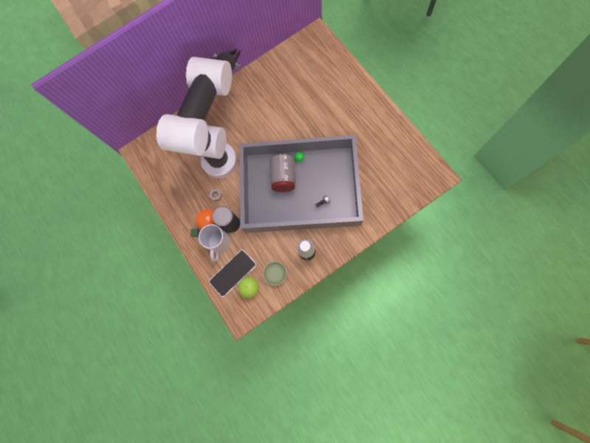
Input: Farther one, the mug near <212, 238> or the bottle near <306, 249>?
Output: the mug
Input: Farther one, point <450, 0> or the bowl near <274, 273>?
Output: point <450, 0>
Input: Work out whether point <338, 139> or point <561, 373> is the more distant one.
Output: point <561, 373>
